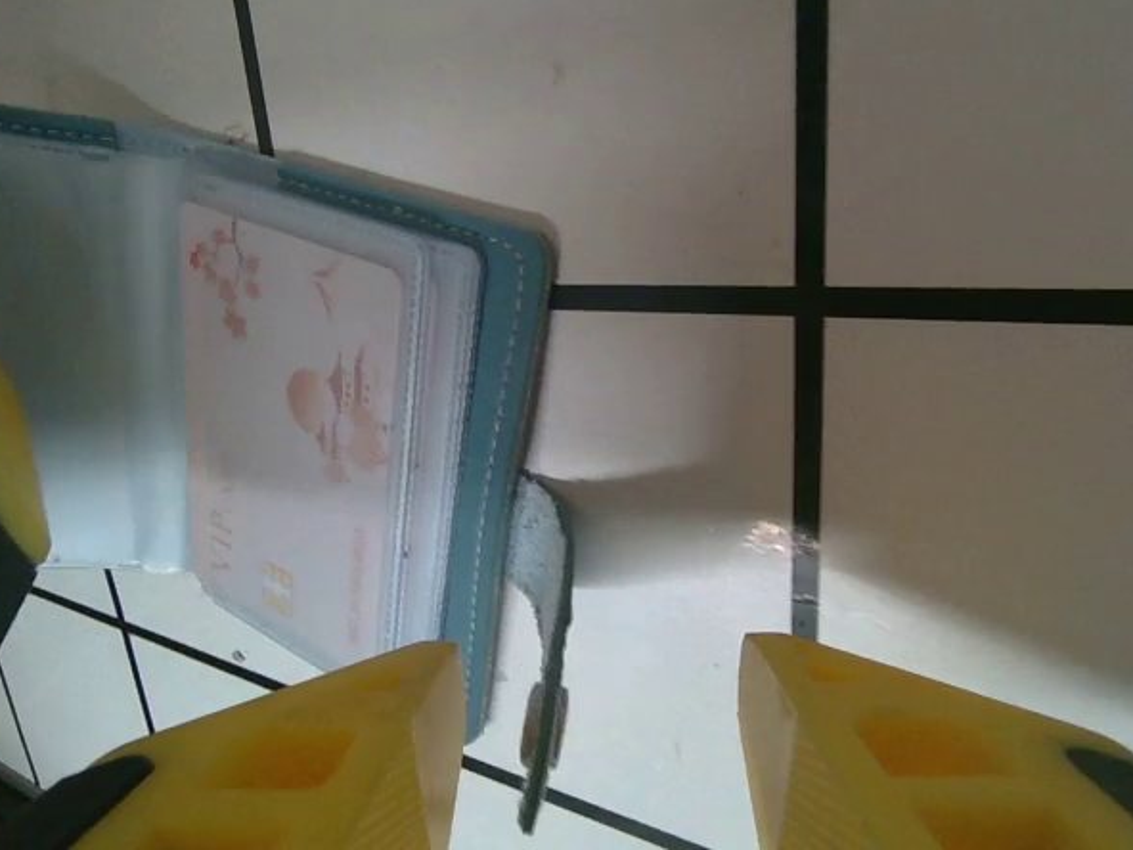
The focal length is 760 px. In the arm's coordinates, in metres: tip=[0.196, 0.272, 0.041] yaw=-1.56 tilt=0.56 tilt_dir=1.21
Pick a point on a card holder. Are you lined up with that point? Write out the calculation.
Card holder: pixel (510, 410)
Spot straight below the gripper: (698, 571)
Gap right in the image: about -0.030 m
Gap up in the image: about 0.023 m
Image right, in the arm's axes = (cos(yaw), sin(yaw)) = (cos(-1.56), sin(-1.56)) = (0.011, -1.000)
Image up, in the arm's axes = (-sin(yaw), cos(yaw)) = (1.000, 0.011)
Move = gap right * image right + gap up * image up = -0.030 * (0.011, -1.000) + 0.023 * (1.000, 0.011) = (0.023, 0.030) m
Goal = tip + move = (0.196, 0.272) + (0.023, 0.030) = (0.219, 0.302) m
Length of the move = sqrt(0.023^2 + 0.030^2) = 0.038 m
Lined up (within 0.02 m)? 0.038 >= 0.02, so no
